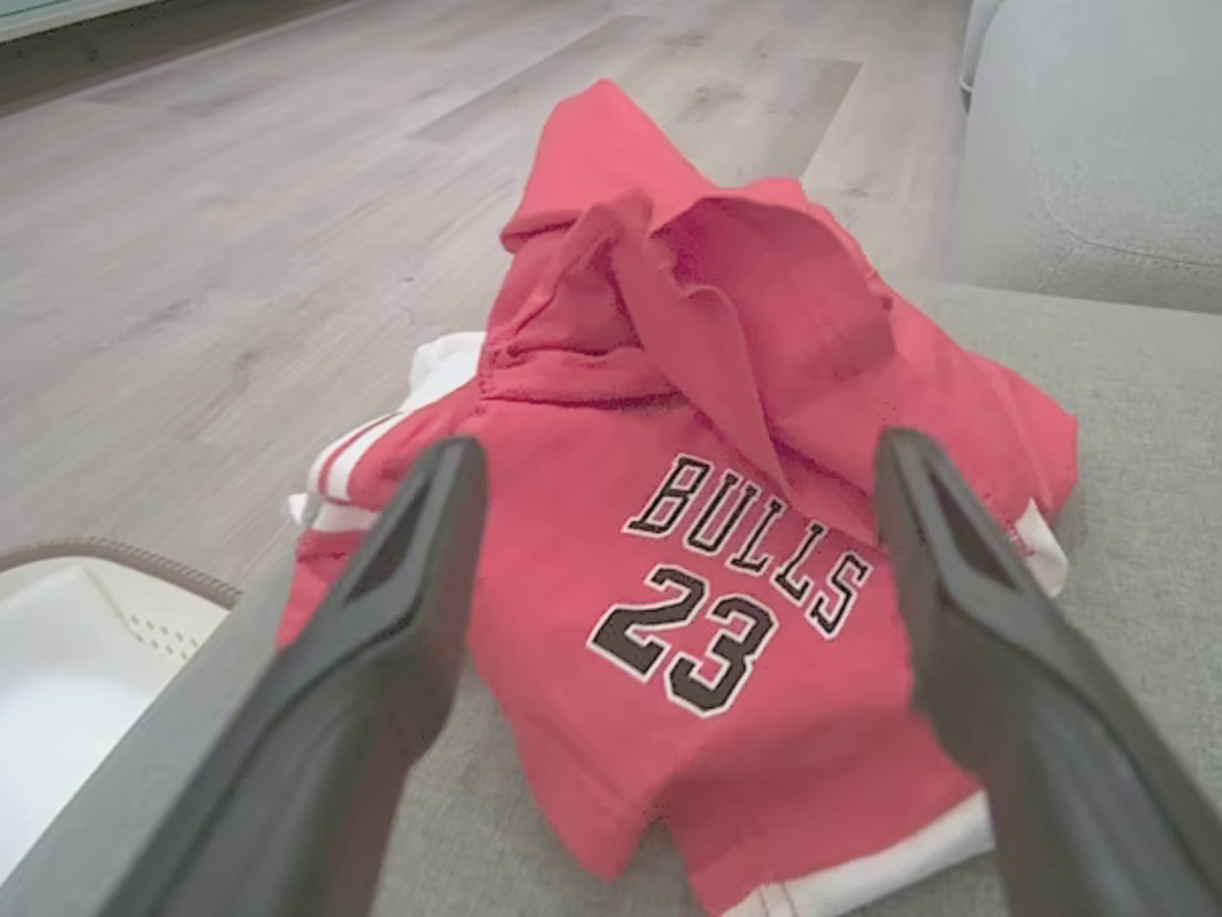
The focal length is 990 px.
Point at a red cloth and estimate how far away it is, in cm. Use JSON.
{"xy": [714, 358], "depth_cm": 23.7}
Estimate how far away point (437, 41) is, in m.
2.46
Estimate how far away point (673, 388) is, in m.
0.27
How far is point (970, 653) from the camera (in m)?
0.08
